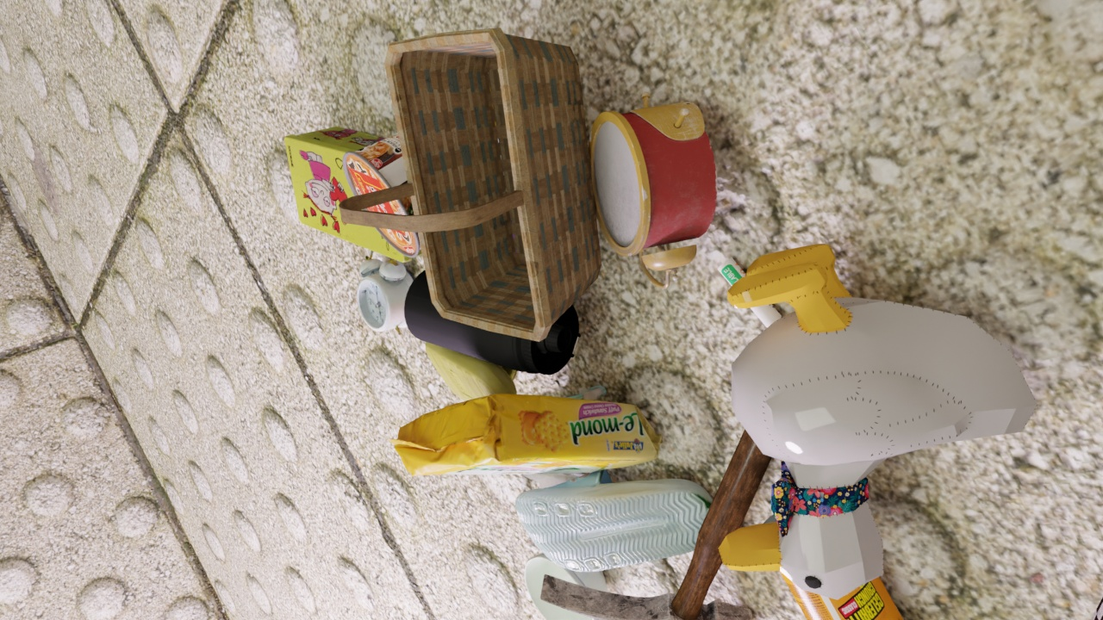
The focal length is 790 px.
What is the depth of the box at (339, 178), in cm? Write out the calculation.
Edge pixels: (290, 176), (406, 176)
Actual span across the line of sight: about 14.3 cm
Span in the image = 406 - 290 = 116 px
Distance from the camera = focal length * actual span / span in the image = 790 * 14.3 / 116 = 97.4 cm
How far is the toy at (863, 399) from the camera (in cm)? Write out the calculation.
Edge pixels: (830, 246), (830, 598)
Actual span across the line of sight: about 26.0 cm
Span in the image = 598 - 246 = 352 px
Distance from the camera = focal length * actual span / span in the image = 790 * 26.0 / 352 = 58.4 cm
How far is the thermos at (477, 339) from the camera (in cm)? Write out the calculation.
Edge pixels: (404, 306), (575, 346)
Actual span across the line of sight: about 18.4 cm
Span in the image = sqrt((575 - 404)^2 + (346 - 306)^2) = 176 px
Distance from the camera = focal length * actual span / span in the image = 790 * 18.4 / 176 = 82.6 cm
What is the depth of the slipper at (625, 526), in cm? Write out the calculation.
Edge pixels: (527, 535), (711, 497)
Actual span across the line of sight: about 20.6 cm
Span in the image = sqrt((711 - 527)^2 + (535 - 497)^2) = 188 px
Distance from the camera = focal length * actual span / span in the image = 790 * 20.6 / 188 = 86.6 cm
